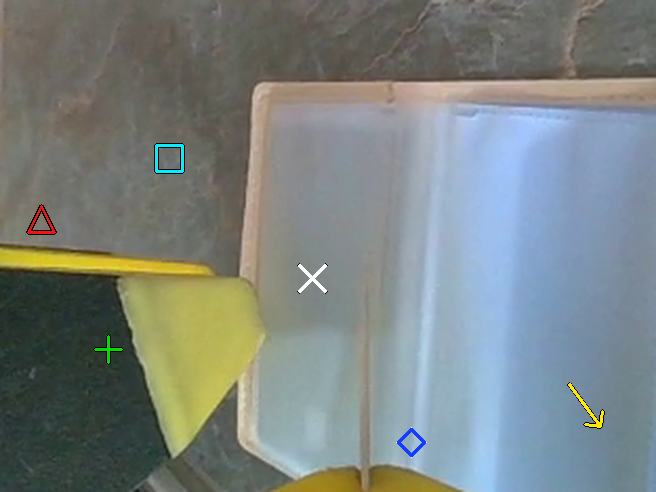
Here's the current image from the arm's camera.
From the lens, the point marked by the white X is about 0.22 m away.
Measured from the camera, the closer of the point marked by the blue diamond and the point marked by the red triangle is the point marked by the blue diamond.
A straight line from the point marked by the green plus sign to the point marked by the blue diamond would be 0.07 m long.
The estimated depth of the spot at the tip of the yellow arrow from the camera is 0.14 m.
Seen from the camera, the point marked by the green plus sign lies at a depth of 0.15 m.
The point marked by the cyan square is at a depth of 0.31 m.
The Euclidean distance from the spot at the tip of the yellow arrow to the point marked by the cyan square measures 0.21 m.
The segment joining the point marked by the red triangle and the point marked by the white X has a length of 0.29 m.
